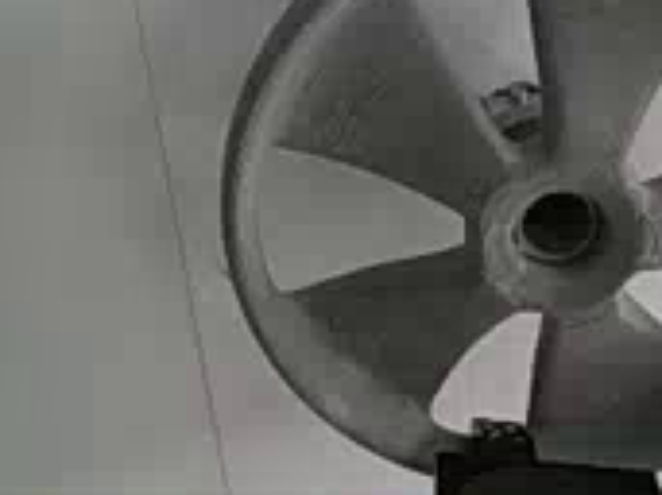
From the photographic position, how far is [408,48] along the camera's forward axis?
1.062 ft

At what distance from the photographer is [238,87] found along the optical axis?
0.451m

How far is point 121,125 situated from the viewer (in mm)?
464

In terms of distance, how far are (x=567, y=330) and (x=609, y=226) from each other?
0.066 m

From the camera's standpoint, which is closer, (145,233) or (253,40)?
(253,40)

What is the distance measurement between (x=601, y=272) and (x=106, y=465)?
0.382 meters

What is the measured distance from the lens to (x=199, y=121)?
0.461 meters

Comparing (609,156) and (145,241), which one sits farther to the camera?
(145,241)

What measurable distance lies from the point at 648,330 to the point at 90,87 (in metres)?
0.315

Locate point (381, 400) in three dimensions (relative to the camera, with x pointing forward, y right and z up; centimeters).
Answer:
(41.3, 2.5, -7.5)

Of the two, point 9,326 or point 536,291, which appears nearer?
point 536,291

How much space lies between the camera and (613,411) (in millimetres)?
419

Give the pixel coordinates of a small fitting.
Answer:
(512, 110)

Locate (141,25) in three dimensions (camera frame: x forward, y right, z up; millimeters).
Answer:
(436, -98, 116)

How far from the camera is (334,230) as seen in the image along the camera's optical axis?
493mm

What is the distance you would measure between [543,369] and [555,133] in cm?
13.4

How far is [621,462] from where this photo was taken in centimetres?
41.4

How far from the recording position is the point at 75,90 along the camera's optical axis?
45.5cm
